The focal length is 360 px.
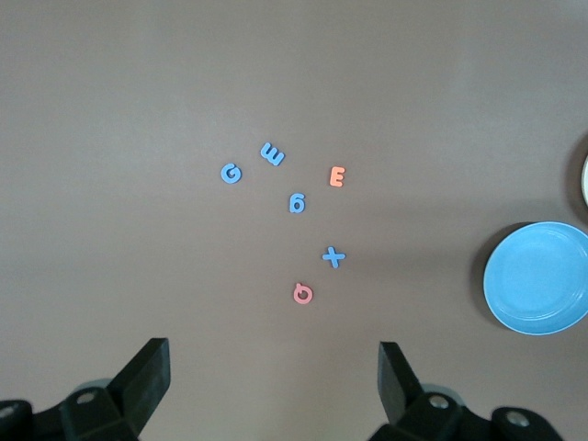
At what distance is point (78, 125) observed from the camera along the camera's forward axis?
0.600 metres

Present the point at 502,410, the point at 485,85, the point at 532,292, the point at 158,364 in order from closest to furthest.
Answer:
1. the point at 502,410
2. the point at 158,364
3. the point at 485,85
4. the point at 532,292

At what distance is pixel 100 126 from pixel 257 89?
0.274 metres

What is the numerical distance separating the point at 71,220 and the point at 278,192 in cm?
37.1

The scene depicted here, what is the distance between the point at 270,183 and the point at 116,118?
11.11 inches

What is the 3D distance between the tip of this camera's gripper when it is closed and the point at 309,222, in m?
0.456

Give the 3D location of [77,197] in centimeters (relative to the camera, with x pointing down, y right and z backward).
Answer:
(-4.6, -38.3, -61.8)

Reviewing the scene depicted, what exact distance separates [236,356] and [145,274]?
222 millimetres

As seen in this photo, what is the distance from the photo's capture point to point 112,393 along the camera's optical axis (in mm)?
113

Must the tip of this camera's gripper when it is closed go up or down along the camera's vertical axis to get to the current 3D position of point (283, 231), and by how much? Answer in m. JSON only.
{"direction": "up", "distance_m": 0.049}

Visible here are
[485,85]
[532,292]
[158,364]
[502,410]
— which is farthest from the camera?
[532,292]

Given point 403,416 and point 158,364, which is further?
point 158,364

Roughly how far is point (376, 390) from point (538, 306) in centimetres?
32.4

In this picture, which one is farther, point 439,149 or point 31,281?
point 31,281

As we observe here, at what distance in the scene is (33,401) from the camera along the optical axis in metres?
0.676

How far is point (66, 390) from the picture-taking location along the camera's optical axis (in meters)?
0.671

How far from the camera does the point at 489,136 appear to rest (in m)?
0.586

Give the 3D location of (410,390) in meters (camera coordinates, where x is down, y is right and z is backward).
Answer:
(0.054, 0.037, -0.114)

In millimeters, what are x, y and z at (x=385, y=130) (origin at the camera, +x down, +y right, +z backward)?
(-155, 147, -590)

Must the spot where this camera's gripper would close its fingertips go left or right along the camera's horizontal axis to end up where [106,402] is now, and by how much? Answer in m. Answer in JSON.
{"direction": "left", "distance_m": 0.045}

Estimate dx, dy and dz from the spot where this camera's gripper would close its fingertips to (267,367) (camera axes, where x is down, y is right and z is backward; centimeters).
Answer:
(20.0, -4.3, -48.9)

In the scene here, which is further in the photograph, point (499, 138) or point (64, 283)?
point (64, 283)

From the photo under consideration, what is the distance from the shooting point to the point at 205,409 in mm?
669

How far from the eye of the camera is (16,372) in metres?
0.668

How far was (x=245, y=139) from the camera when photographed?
59.8cm

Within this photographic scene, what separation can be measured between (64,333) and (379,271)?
0.588 meters

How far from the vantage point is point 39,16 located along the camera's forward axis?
1.891 ft
